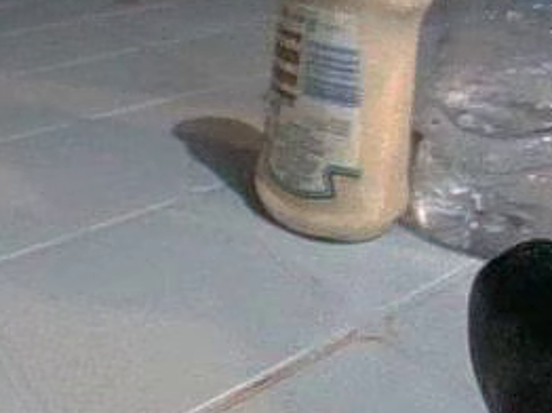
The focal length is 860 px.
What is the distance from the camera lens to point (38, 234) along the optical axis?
0.31 m

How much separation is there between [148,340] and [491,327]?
0.550ft

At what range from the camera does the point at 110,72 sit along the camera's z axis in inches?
20.56

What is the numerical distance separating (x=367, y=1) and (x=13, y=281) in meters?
0.15

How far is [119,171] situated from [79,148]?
0.118ft

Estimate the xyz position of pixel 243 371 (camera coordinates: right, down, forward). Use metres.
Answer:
(-0.009, 0.046, 0.240)

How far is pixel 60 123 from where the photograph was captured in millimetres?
434

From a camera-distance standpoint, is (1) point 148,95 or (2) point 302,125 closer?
(2) point 302,125

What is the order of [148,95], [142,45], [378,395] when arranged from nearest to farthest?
[378,395] < [148,95] < [142,45]

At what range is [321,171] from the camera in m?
0.30

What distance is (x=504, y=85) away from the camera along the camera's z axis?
28.6 centimetres

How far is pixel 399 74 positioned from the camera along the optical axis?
0.29m

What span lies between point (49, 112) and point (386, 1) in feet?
0.76

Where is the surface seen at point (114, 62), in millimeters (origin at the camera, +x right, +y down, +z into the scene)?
(-104, -93, 550)

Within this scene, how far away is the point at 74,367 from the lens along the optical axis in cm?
23.6

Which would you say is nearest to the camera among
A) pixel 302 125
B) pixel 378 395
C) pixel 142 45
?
pixel 378 395

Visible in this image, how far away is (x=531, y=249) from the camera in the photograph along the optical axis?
3.87 inches

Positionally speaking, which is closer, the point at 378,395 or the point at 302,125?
the point at 378,395

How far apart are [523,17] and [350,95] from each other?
0.184 feet

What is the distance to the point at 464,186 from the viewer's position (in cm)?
30.3

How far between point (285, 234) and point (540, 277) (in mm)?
229

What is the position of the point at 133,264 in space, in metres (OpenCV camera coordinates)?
(-0.050, 0.020, 0.295)
